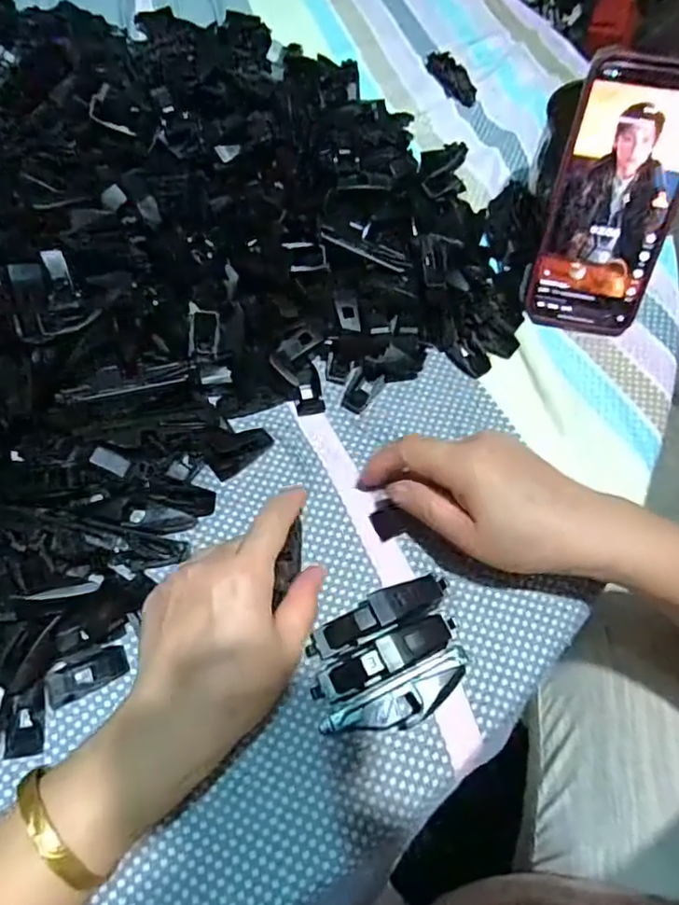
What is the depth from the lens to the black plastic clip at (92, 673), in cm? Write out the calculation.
Edges: (46, 693), (127, 657)
Actual size across the line of sight ≈ 4.6 cm
Size in the image = sqrt((127 - 46)^2 + (693 - 657)^2) = 89 px
Focal length ≈ 600 px
Distance from the camera = focal length * actual size / size in the image = 600 * 4.6 / 89 = 31.0 cm
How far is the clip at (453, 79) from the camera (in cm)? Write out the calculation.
Edges: (431, 52), (473, 105)
Actual size across the line of sight ≈ 6.4 cm
Size in the image = sqrt((473 - 431)^2 + (105 - 52)^2) = 68 px
Distance from the camera = focal length * actual size / size in the image = 600 * 6.4 / 68 = 56.5 cm
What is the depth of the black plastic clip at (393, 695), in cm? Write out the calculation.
Edges: (320, 732), (466, 659)
Actual size across the line of sight ≈ 8.1 cm
Size in the image = sqrt((466 - 320)^2 + (732 - 659)^2) = 163 px
Distance from the camera = focal length * actual size / size in the image = 600 * 8.1 / 163 = 29.8 cm
